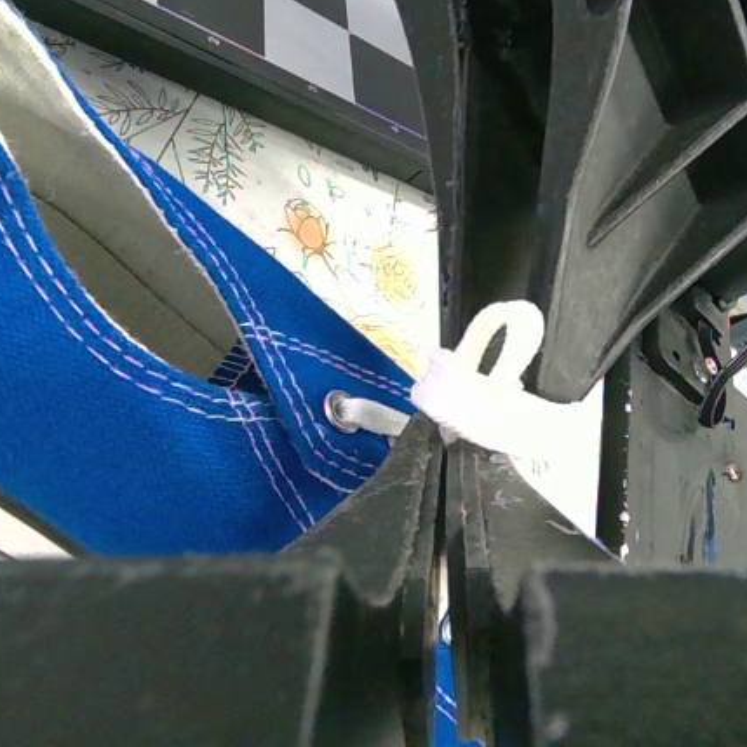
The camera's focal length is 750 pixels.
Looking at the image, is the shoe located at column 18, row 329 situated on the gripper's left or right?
left
